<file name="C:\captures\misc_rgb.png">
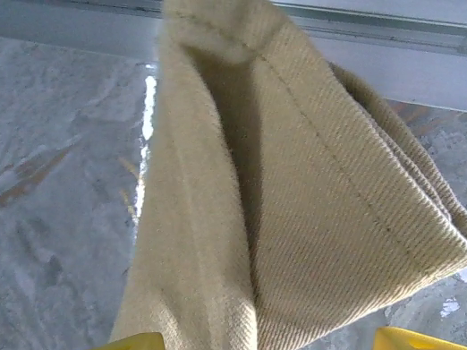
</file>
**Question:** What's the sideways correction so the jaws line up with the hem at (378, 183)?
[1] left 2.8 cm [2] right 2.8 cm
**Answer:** [2]

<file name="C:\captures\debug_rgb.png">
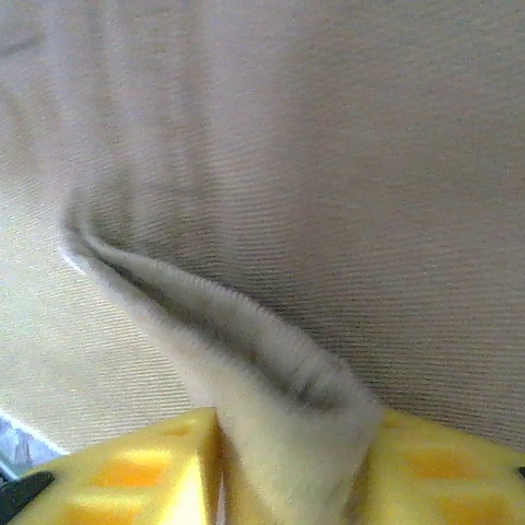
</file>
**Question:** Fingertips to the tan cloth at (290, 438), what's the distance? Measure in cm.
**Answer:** 1.5 cm

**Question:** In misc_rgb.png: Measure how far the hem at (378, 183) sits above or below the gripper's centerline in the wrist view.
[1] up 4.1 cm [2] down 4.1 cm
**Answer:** [1]

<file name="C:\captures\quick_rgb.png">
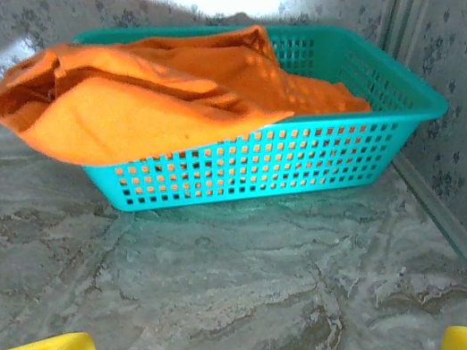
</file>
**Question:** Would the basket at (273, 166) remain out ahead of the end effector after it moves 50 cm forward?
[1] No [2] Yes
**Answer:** [1]

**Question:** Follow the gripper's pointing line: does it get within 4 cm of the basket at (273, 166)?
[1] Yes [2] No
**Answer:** [1]

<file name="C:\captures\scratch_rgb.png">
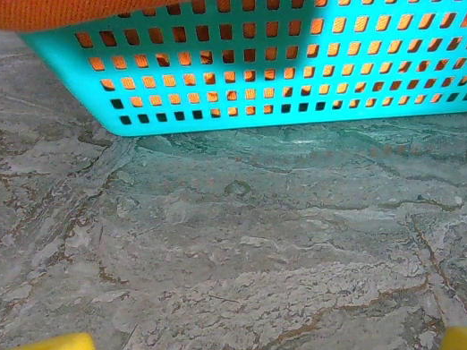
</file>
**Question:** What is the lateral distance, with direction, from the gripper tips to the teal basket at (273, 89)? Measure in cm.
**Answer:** right 0.4 cm

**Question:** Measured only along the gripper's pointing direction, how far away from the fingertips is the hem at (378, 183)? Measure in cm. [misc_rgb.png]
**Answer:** 1.5 cm

